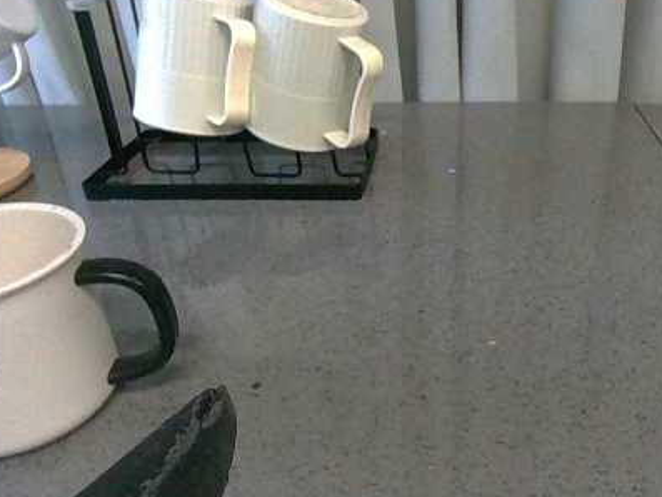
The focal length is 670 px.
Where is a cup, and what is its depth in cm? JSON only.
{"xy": [7, 361], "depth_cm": 26.5}
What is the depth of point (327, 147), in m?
0.473
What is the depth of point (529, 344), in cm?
35.4
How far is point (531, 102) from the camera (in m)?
0.714
